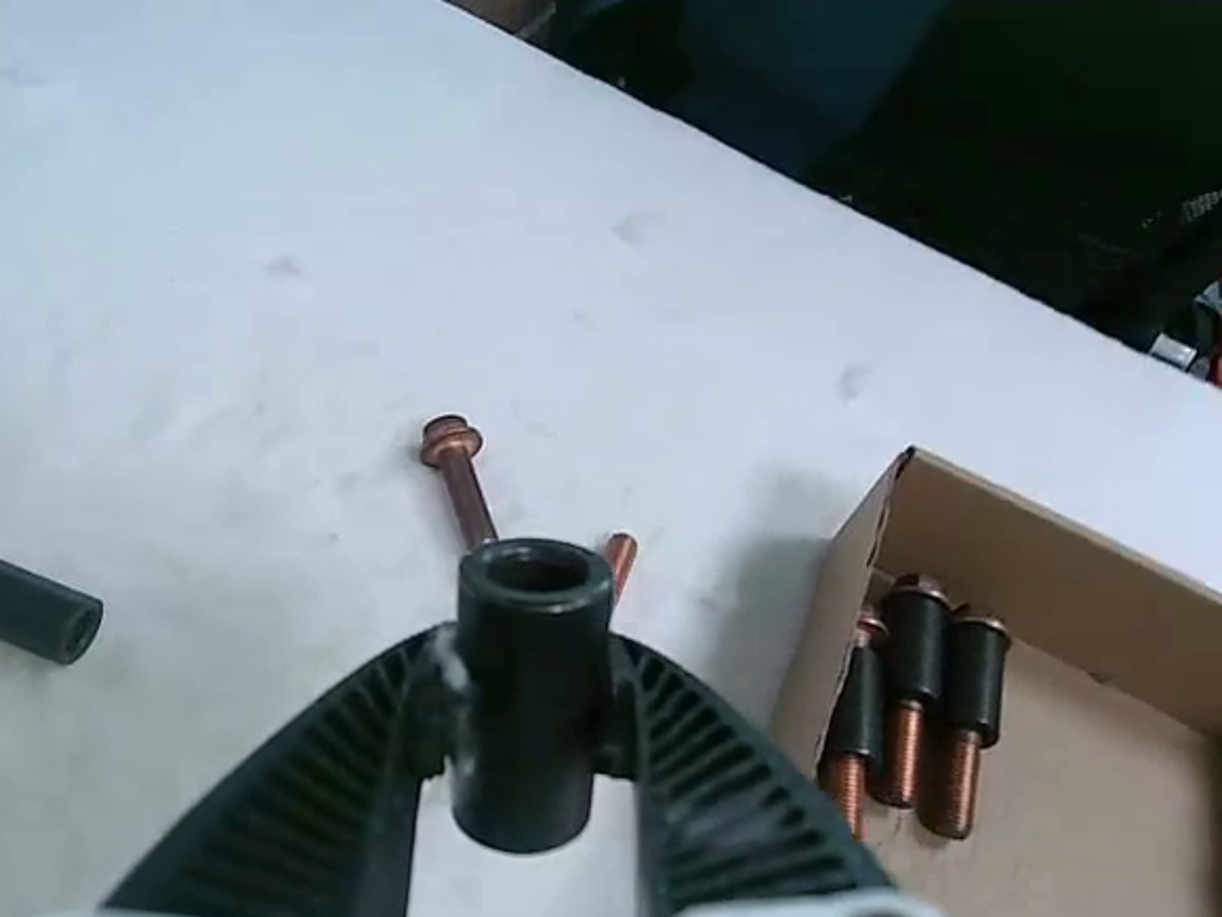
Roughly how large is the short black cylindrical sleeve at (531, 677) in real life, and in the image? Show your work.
Actual span ≈ 4.1 cm
Endpoints: (524, 853), (537, 542)
Span in pixels = sqrt((537 - 524)^2 + (853 - 542)^2) = 311 px
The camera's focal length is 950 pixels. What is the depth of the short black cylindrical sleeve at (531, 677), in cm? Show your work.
Depth = focal length * actual span / span in pixels = 950 * 4.1 / 311 = 12.5 cm
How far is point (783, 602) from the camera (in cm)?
29.9
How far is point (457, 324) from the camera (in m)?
0.343
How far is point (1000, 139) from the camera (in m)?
0.571
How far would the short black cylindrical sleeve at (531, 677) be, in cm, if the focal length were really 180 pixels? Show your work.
Depth = focal length * actual span / span in pixels = 180 * 4.1 / 311 = 2.4 cm
